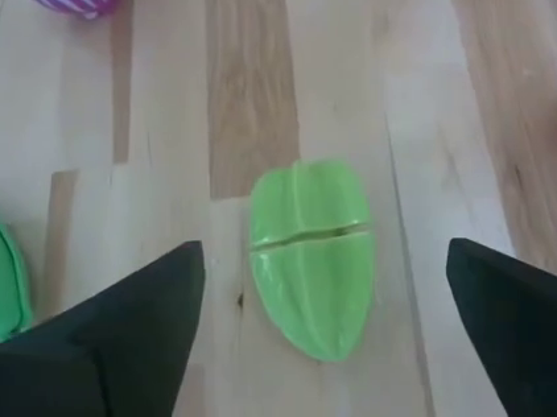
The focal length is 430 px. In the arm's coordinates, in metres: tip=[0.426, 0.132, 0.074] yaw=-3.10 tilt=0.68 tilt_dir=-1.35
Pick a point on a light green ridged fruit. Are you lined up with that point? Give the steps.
Light green ridged fruit: pixel (312, 227)
Spot straight below the gripper: (335, 273)
Error right in the picture ≈ -0.008 m
Error up in the picture ≈ 0.017 m
Picture right, in the arm's axes = (cos(yaw), sin(yaw)) = (cos(-3.10), sin(-3.10)) = (-0.999, -0.042)
Picture up, in the arm's axes = (-sin(yaw), cos(yaw)) = (0.042, -0.999)
Move = error right * picture right + error up * picture up = -0.008 * (-0.999, -0.042) + 0.017 * (0.042, -0.999) = (0.009, -0.017) m
New position = tip + move = (0.426, 0.132) + (0.009, -0.017) = (0.435, 0.115) m
Length of the move = sqrt(0.009^2 + (-0.017)^2) = 0.019 m
Lined up (within 0.02 m)? 0.019 < 0.02, so yes
